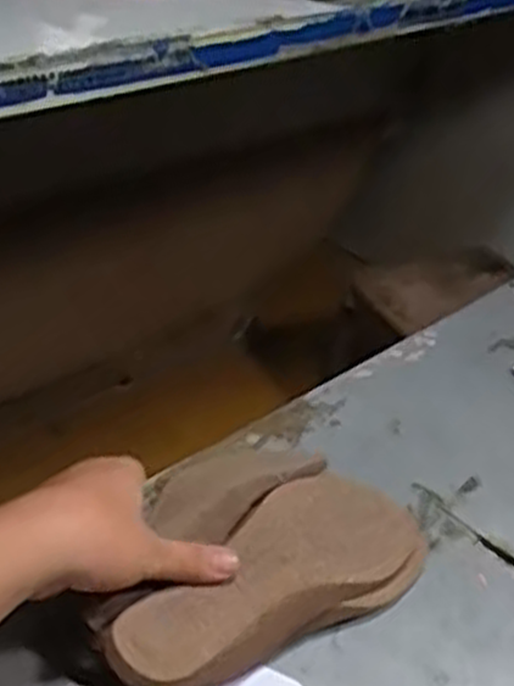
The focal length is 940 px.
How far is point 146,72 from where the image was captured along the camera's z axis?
25.85 inches

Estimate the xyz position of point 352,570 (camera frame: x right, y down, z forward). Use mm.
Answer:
(64, 152, 623)

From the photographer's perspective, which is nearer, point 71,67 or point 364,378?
point 71,67

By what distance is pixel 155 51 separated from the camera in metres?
0.669

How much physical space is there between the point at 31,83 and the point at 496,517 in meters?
0.472

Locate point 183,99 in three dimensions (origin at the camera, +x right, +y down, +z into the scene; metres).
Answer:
(-0.098, -0.319, 1.251)

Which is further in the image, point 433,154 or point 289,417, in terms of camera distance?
point 433,154

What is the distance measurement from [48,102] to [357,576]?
372 mm

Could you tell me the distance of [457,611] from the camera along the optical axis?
0.652 metres

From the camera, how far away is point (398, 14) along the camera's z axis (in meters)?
0.833

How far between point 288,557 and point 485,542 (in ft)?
0.603

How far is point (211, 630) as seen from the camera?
552mm

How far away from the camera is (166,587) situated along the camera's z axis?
0.571 meters

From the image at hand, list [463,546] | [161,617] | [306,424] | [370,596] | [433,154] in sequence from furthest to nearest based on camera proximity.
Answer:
[433,154] → [306,424] → [463,546] → [370,596] → [161,617]

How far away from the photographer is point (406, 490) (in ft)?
2.476

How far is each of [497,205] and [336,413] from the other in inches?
42.67

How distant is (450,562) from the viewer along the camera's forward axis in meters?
0.691

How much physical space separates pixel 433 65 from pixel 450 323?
95.8 cm

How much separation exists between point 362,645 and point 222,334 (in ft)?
3.440

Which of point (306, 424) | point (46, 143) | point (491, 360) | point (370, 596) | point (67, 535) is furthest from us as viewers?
point (46, 143)

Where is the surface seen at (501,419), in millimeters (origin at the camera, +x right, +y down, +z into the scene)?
(216, 69, 846)

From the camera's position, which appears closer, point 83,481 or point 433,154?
point 83,481

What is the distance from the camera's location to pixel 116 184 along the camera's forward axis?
1.312 meters
